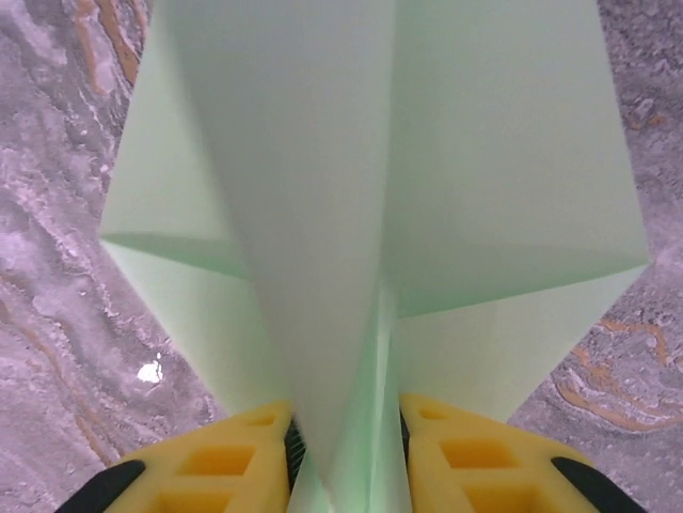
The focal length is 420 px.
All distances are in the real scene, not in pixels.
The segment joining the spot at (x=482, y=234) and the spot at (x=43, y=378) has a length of 0.122m.
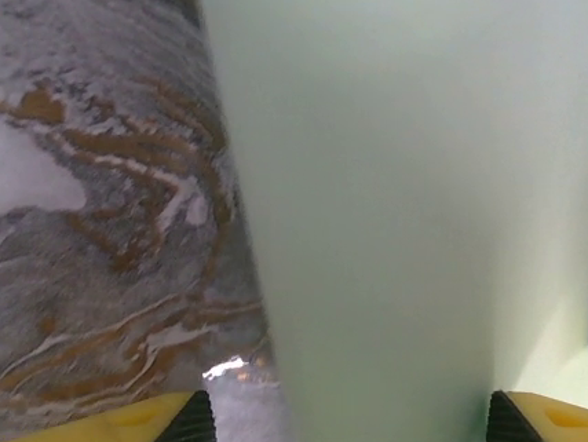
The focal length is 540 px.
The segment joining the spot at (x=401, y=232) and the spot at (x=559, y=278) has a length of 0.042m.
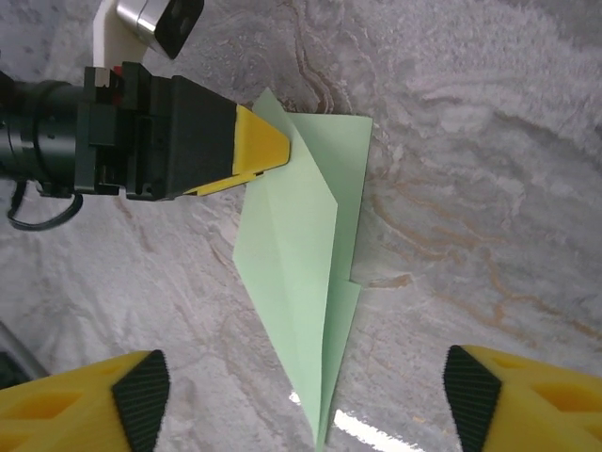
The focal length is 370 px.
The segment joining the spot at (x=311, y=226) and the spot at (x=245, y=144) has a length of 0.064m.
